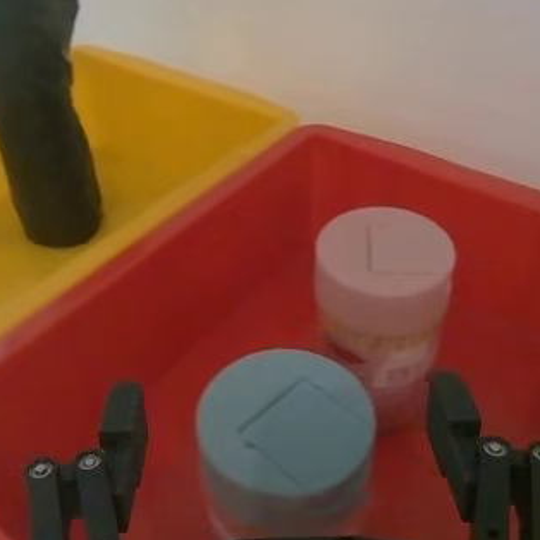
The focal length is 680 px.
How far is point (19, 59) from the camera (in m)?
0.277
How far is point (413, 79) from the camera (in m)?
0.352
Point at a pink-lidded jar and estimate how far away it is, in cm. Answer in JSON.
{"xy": [386, 286], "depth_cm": 21.3}
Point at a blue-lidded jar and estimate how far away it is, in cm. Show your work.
Pixel: (284, 437)
Opposite edges: (196, 442), (374, 442)
Size in pixels = 374 − 196 = 178 px
Physical size ≈ 4.4 cm
Depth = focal length × physical size ÷ size in pixels = 680 × 4.4 ÷ 178 = 16.8 cm
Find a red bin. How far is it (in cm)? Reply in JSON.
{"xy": [530, 245], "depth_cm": 27.0}
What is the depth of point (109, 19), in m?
0.479
